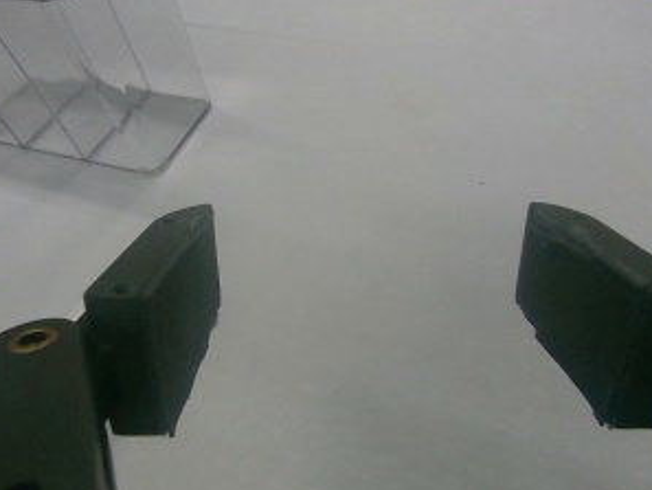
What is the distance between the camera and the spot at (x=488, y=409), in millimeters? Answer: 150
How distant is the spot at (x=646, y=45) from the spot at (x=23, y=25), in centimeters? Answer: 29.6
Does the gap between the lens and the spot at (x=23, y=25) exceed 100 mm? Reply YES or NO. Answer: YES
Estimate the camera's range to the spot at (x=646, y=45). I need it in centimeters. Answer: 25.2
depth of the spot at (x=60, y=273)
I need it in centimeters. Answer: 20.2
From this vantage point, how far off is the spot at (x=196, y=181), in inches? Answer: 8.9
